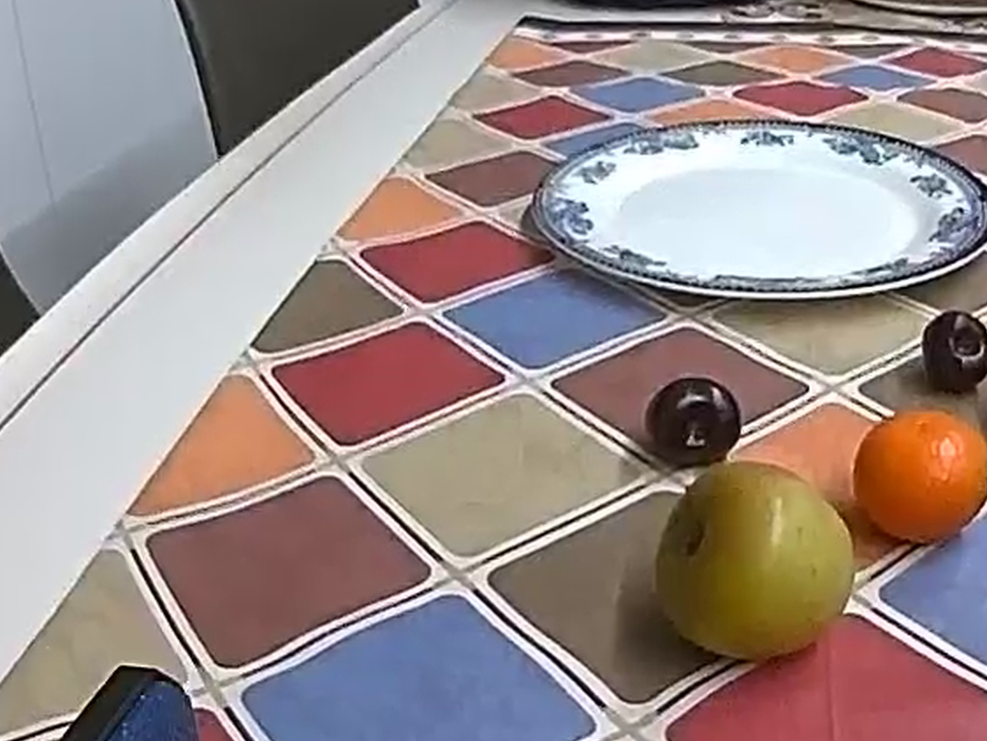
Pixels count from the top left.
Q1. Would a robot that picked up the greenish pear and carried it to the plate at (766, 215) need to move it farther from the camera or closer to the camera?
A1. farther

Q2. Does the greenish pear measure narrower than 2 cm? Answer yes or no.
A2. no

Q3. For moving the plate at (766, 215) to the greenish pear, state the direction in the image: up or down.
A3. down

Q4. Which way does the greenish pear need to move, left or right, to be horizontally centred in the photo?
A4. left

